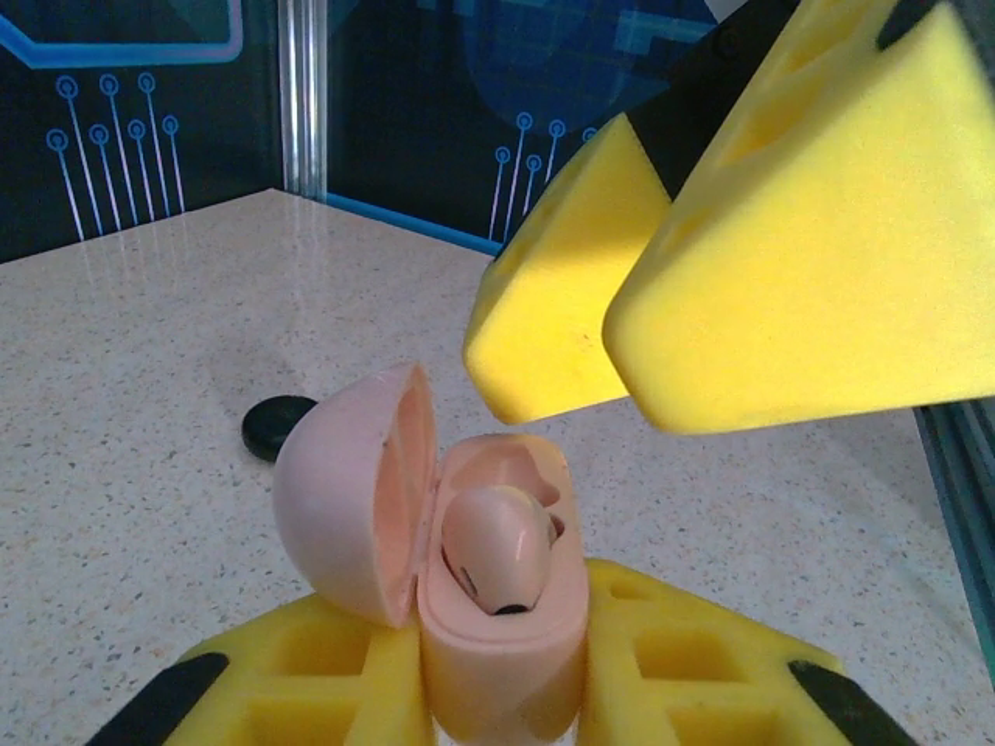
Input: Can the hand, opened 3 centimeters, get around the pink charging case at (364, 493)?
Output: No.
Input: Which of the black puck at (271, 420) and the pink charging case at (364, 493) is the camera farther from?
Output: The black puck is the more distant one.
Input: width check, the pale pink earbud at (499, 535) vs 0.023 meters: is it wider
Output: No.
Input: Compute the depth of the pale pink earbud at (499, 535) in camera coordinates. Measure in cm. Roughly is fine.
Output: Depth: 7 centimeters.
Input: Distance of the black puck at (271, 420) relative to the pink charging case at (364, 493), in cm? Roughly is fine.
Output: approx 30 centimeters
